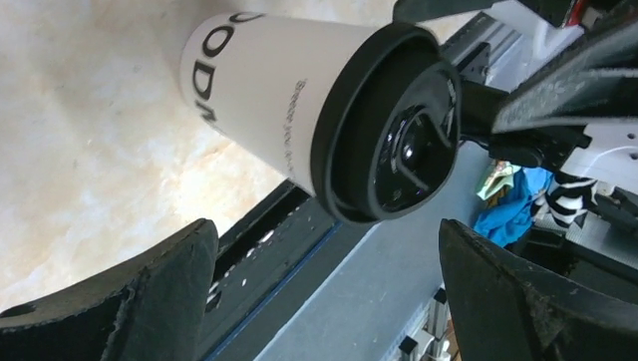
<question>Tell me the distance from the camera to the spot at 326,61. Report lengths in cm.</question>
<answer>approx. 16.2cm</answer>
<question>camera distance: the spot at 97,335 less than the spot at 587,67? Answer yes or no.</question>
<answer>yes</answer>
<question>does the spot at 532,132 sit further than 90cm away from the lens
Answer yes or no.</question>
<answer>no</answer>
